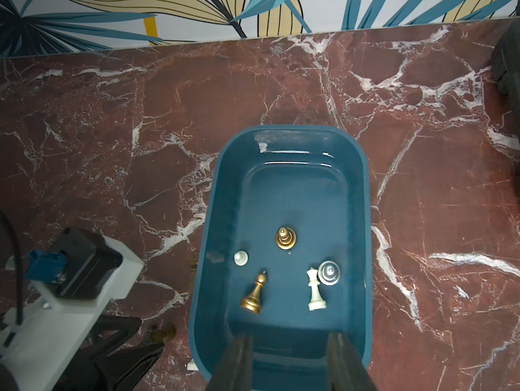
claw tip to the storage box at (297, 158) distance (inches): 11
